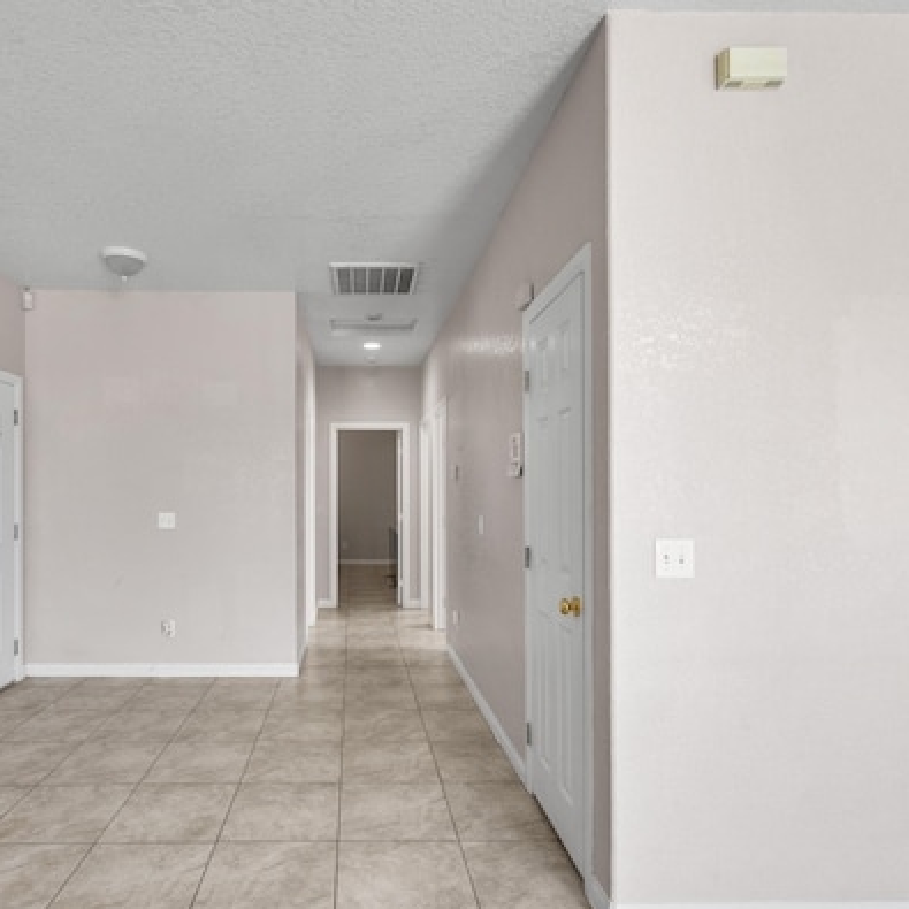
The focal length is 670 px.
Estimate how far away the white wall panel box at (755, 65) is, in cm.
194.8
